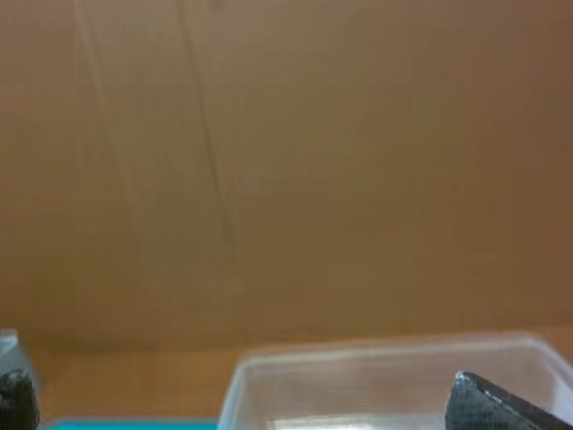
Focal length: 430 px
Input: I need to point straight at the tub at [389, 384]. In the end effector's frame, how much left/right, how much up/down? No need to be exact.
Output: Right: 16 centimetres, down: 27 centimetres.
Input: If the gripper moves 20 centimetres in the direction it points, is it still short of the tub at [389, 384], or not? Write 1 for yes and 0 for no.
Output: 1
